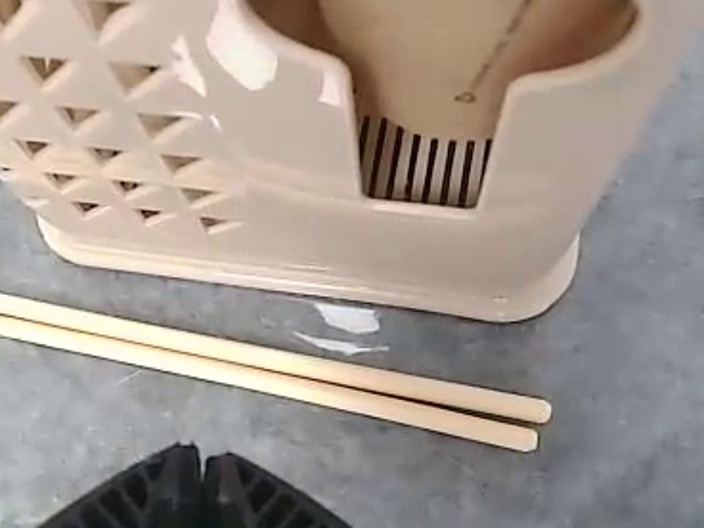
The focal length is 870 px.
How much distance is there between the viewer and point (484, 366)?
21.8cm

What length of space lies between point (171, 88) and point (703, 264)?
0.143 m

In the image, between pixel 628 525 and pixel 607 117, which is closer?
pixel 607 117

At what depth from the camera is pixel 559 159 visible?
0.149 meters

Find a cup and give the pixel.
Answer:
(439, 29)

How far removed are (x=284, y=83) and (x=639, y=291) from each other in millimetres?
123

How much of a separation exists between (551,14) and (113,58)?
0.064 metres

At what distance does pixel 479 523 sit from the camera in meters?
0.205

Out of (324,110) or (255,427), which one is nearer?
(324,110)

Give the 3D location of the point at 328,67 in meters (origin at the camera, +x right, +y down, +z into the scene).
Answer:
(-0.004, -0.029, 0.130)

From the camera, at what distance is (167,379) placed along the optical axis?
0.723ft

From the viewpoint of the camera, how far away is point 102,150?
0.562 feet

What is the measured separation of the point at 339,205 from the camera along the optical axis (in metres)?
0.176

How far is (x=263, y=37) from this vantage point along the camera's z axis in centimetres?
12.4

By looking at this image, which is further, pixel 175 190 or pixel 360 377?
pixel 360 377

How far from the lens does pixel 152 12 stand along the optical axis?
12.2 cm

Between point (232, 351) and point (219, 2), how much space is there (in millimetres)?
116

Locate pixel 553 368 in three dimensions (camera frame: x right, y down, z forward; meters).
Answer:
(0.048, 0.025, 0.217)
